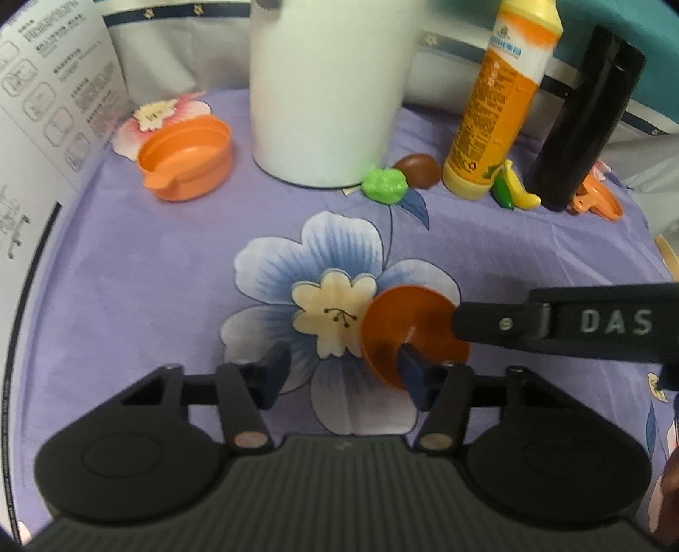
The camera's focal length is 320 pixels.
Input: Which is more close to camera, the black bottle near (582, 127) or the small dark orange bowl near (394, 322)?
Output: In this photo, of the black bottle near (582, 127) and the small dark orange bowl near (394, 322), the one closer to the camera is the small dark orange bowl.
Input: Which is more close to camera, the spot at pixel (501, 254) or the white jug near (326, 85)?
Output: In this photo, of the spot at pixel (501, 254) and the white jug near (326, 85), the one closer to the camera is the white jug near (326, 85).
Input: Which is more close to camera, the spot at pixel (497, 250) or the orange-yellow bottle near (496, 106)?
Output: In this photo, of the spot at pixel (497, 250) and the orange-yellow bottle near (496, 106), the one closer to the camera is the orange-yellow bottle near (496, 106).
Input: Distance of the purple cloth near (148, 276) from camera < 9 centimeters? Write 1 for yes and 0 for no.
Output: 0
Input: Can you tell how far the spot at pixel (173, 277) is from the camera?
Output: The distance from the camera to the spot at pixel (173, 277) is 20.7 centimeters.
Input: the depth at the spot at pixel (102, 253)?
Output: In this image, the depth of the spot at pixel (102, 253) is roughly 20.4 centimeters.
